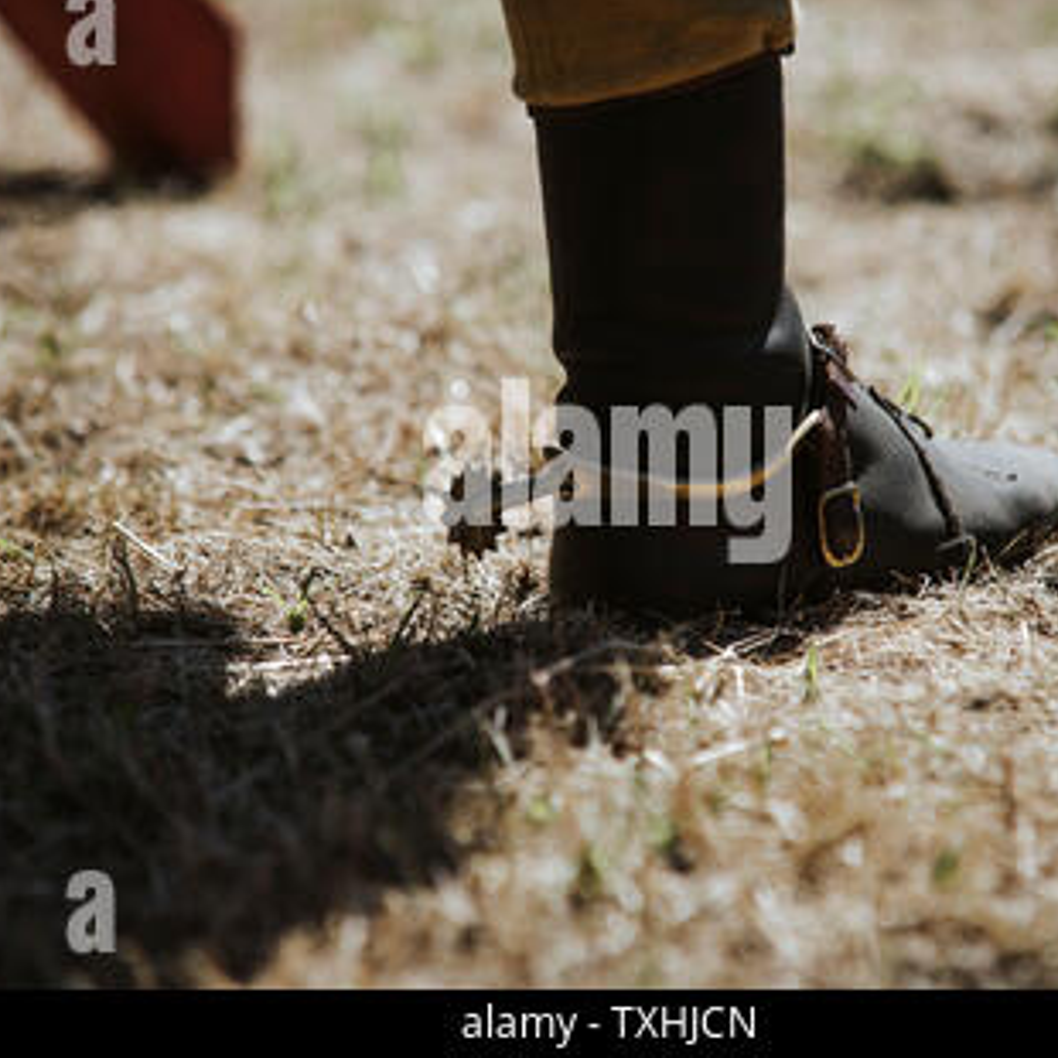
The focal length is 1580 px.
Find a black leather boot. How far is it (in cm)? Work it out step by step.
Location: (738, 346)
Edges: (568, 114), (882, 578)
Size in the image = √((882 − 568)² + (578 − 114)²) = 560 px
True size ≈ 31.0 cm
Distance from the camera = focal length × true size ÷ size in the image = 1580 × 31.0 ÷ 560 = 87.5 cm
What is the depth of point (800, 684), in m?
0.887
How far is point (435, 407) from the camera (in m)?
1.248
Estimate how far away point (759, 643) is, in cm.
92.1
